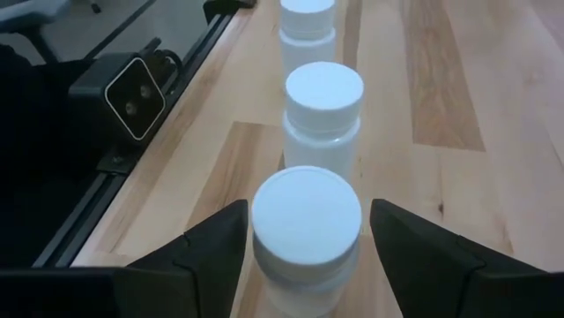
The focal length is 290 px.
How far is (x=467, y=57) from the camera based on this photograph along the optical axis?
254mm

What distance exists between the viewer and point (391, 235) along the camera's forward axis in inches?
3.49

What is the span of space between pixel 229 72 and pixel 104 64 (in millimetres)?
105

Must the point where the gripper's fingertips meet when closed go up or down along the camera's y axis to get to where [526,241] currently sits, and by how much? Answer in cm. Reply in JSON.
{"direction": "down", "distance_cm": 2.4}

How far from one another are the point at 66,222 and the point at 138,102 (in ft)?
0.280

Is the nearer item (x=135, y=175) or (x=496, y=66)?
(x=135, y=175)

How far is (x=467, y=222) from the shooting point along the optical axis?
6.28 inches

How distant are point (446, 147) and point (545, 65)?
14.3 cm

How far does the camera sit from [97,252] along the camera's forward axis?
0.522 feet

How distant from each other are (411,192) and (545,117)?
127 millimetres

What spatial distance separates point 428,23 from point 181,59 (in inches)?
9.95

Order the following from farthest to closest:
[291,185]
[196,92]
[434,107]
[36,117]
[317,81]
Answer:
[36,117] → [196,92] → [434,107] → [317,81] → [291,185]

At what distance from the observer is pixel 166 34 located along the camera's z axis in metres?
2.007

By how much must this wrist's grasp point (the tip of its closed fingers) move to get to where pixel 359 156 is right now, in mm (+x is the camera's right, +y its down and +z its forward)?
(41, -21, 83)

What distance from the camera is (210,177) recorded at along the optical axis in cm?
18.7

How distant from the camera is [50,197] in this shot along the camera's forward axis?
0.202 meters

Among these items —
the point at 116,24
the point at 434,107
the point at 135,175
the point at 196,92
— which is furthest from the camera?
the point at 116,24

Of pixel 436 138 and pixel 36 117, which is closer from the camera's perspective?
pixel 436 138

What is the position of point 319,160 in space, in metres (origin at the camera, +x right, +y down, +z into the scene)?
(0.018, 0.000, 0.143)

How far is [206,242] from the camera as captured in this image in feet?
0.230

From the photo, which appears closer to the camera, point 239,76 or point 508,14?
point 239,76

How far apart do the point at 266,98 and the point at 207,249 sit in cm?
18.1

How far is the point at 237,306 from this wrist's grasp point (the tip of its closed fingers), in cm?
6.8

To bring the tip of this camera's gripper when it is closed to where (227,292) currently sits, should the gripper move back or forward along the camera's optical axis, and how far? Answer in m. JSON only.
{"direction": "back", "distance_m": 0.028}

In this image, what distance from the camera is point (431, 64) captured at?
9.87 inches

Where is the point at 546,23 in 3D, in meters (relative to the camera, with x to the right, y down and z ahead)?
(0.263, -0.136, 0.283)

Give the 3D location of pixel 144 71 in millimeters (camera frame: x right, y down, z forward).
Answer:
(-94, -60, 193)
